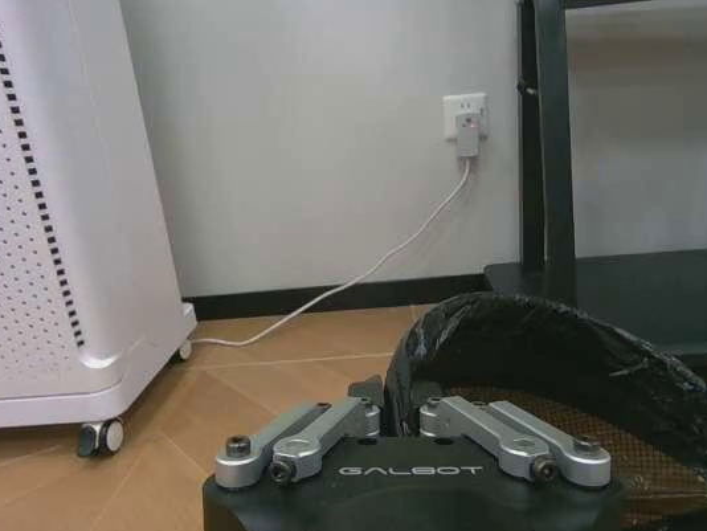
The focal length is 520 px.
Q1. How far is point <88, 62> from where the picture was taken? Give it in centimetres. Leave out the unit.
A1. 69.4

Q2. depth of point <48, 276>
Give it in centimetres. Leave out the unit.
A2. 64.1

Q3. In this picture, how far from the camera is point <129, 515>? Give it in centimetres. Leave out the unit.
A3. 59.8

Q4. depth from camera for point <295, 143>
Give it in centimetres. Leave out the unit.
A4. 105.6

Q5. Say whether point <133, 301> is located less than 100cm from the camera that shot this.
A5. yes

